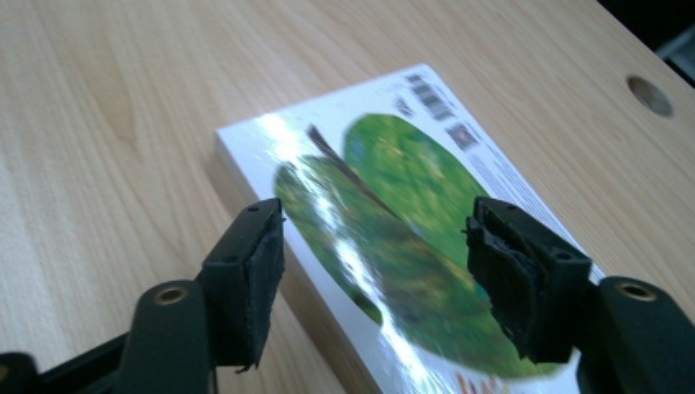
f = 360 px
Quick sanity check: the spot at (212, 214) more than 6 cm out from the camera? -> Yes
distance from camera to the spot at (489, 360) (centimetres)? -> Approximately 13.3 cm
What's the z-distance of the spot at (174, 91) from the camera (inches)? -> Approximately 6.3 in
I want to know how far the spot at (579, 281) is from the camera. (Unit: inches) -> Approximately 2.6 in
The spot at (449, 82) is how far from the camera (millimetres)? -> Approximately 230 mm
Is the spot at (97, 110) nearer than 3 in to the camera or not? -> No
